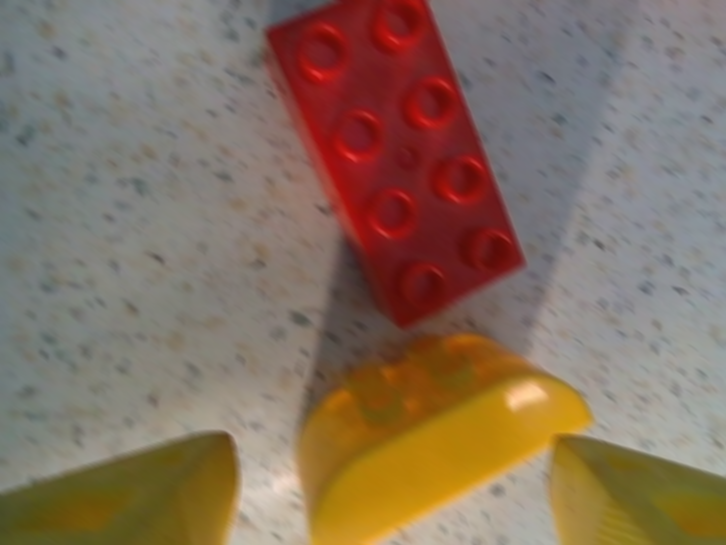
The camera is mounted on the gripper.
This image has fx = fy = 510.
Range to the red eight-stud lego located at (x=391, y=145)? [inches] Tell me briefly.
Around 3.9 inches.
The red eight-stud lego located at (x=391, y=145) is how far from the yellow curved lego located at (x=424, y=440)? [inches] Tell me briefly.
Looks like 2.2 inches.
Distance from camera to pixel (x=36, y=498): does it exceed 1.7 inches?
yes
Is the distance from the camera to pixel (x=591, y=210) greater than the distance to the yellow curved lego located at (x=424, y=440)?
yes
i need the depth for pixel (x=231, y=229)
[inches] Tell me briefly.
It's 4.5 inches away.
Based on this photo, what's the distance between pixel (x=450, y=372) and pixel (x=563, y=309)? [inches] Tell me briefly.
About 1.9 inches apart.
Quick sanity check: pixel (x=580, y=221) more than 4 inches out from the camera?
yes
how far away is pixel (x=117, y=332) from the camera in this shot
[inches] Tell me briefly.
Depth: 4.4 inches.
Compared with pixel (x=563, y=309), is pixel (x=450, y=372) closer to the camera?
yes
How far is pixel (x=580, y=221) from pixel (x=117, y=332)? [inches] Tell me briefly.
Somewhere around 4.6 inches.
